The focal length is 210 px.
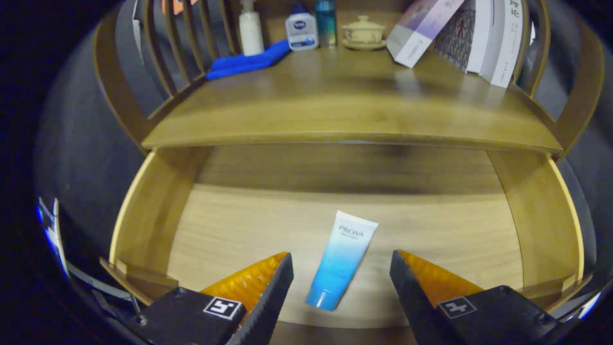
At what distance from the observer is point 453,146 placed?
0.439ft

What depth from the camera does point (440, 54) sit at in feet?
0.916

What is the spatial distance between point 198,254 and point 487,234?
1.210 ft

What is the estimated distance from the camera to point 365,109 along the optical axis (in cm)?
16.9

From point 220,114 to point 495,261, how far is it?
38.1cm

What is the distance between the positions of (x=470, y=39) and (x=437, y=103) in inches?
7.15

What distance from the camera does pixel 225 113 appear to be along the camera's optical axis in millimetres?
214

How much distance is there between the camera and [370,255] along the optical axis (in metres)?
0.193

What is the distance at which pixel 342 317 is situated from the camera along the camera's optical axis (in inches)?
6.07

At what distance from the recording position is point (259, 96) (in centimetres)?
22.5

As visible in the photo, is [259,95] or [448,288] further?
[259,95]

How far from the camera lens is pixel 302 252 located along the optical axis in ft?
0.689

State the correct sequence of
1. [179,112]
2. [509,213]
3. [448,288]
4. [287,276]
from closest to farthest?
[448,288] → [287,276] → [509,213] → [179,112]

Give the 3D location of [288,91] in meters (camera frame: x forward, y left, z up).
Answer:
(0.219, 0.024, 0.105)

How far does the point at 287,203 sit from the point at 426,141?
0.180 m

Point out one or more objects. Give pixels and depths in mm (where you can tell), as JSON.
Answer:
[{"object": "teal can", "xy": [326, 22], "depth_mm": 304}, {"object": "lidded cup", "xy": [364, 32], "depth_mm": 269}, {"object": "folded blue cloth", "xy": [248, 61], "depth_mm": 303}, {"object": "countertop", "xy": [339, 106], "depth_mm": 178}, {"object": "wooden drawer", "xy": [149, 221]}, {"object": "small white-and-blue bottle", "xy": [301, 31], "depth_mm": 317}]

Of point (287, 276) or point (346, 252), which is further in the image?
point (346, 252)

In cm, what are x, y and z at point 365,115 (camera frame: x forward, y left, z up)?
(16.2, -4.8, 5.5)
